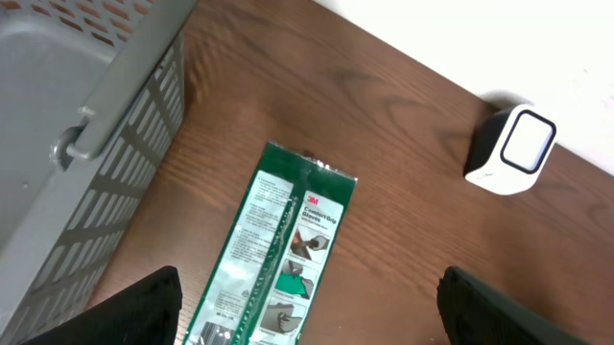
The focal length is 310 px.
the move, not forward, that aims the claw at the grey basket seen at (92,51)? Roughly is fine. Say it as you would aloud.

left twenty-six centimetres and up four centimetres

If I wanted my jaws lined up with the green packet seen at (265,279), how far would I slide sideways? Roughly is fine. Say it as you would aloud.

left six centimetres

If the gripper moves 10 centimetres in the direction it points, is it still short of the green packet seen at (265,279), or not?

yes

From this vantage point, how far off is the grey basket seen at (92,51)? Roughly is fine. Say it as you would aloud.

thirty-seven centimetres

